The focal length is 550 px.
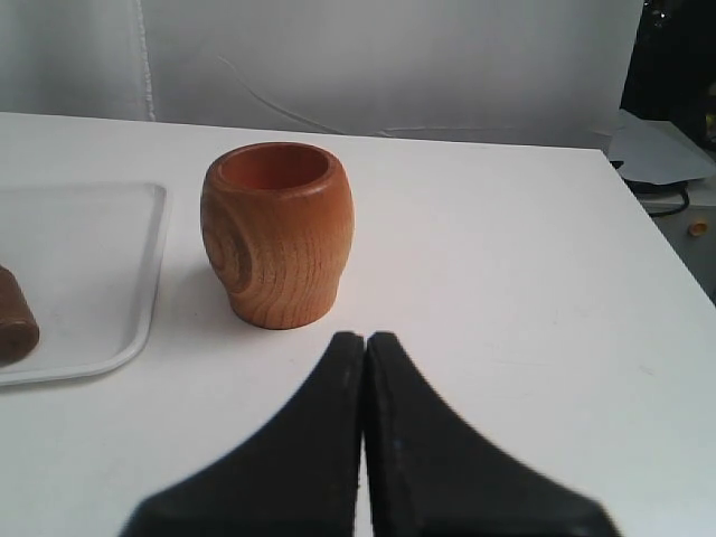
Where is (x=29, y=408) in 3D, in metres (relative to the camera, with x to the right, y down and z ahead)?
(-0.195, 0.097, 0.333)

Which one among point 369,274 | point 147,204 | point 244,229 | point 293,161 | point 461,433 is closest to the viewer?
point 461,433

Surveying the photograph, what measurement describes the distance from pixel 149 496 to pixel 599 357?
0.301 meters

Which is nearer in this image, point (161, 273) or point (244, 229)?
point (244, 229)

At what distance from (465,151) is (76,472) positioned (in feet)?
1.773

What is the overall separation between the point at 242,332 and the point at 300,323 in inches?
1.65

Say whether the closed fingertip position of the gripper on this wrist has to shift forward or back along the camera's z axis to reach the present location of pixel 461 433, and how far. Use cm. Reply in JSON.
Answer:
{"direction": "back", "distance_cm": 4.4}

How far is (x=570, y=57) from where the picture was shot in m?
0.736

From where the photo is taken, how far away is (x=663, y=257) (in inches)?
19.81

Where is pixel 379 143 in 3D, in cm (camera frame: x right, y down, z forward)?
(2.9, -12.9, 69.7)

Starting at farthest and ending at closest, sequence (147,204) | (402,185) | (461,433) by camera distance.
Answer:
(402,185) > (147,204) > (461,433)

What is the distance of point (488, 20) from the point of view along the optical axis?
71.6cm

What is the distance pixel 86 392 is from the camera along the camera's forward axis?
1.133 feet

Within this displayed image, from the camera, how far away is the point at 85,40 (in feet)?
2.394

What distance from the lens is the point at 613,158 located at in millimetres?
1160

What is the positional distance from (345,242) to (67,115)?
1.935ft

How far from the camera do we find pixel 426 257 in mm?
486

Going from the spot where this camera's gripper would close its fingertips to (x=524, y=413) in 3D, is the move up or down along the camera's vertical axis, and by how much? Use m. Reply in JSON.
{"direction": "down", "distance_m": 0.071}

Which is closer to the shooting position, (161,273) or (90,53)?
(161,273)

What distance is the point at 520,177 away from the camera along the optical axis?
0.634 m

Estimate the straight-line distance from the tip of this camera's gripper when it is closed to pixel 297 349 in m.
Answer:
0.271

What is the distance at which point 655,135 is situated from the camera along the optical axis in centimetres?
128.1

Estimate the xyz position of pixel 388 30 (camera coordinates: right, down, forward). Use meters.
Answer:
(0.042, -0.282, 0.727)

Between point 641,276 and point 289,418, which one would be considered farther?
point 641,276

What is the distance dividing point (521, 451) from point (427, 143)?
0.456 meters

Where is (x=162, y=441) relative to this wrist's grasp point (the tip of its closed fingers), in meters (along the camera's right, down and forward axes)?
(-0.113, 0.078, 0.198)

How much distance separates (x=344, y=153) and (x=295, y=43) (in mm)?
187
